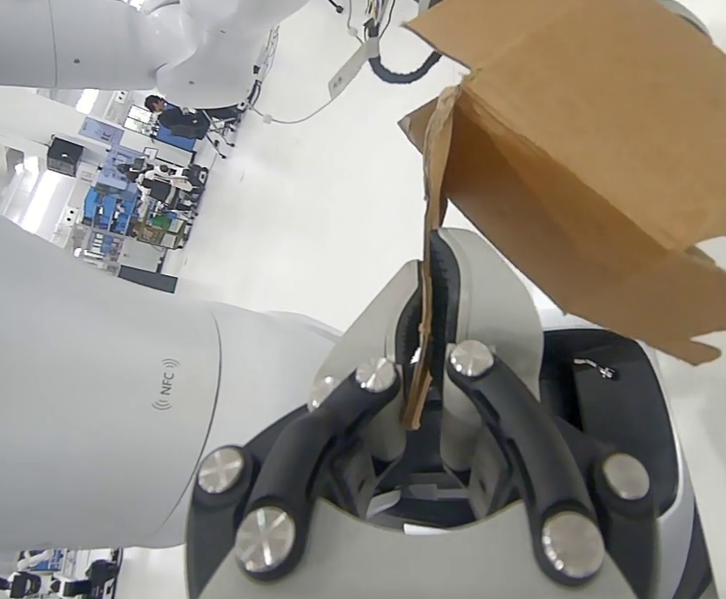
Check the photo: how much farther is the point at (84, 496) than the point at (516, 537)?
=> 0.246 m, approximately.
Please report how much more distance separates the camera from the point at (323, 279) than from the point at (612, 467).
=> It's 2.430 m deeper.
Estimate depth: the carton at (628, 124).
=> Roughly 0.099 m from the viewpoint.
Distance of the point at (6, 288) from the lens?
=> Close to 0.288 m.
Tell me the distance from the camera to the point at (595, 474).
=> 0.067 m.
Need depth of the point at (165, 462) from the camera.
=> It's 0.321 m away.
